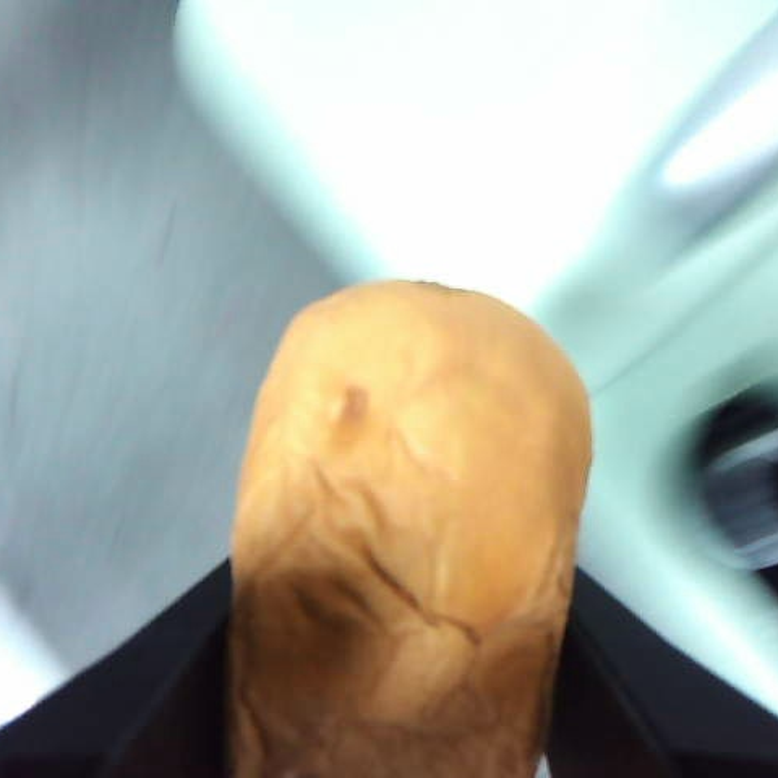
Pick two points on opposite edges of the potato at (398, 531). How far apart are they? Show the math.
True size: about 4.3 cm
Endpoints: (234, 526), (576, 537)
Size in pixels = sqrt((576 - 234)^2 + (537 - 526)^2) = 342 px
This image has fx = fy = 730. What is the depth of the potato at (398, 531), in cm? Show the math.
Depth = focal length * true size / size in pixels = 730 * 4.3 / 342 = 9.2 cm
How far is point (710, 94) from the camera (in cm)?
18.2
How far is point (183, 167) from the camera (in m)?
0.297
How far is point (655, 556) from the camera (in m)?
0.211
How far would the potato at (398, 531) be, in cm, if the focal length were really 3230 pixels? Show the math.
Depth = focal length * true size / size in pixels = 3230 * 4.3 / 342 = 40.6 cm
